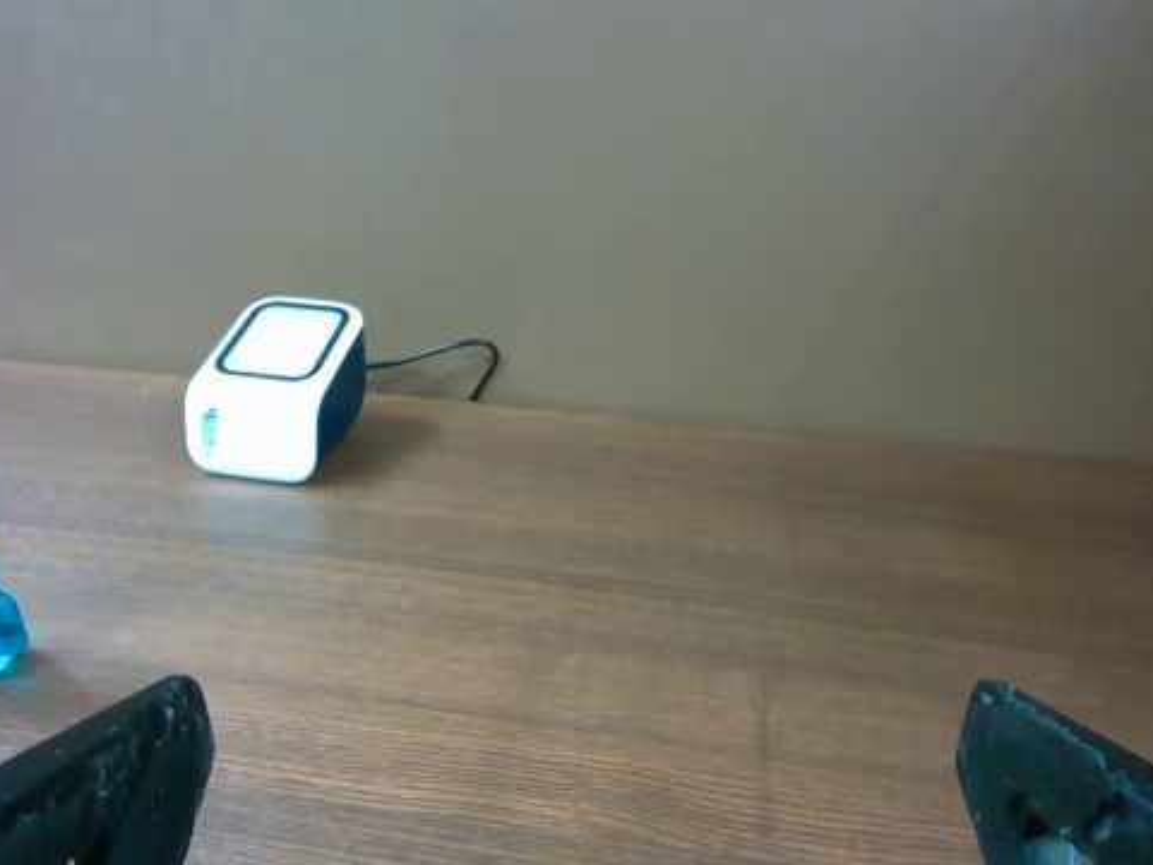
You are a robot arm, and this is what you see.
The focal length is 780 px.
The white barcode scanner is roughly 11.1 centimeters across.
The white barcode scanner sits 49.4 centimeters from the camera.
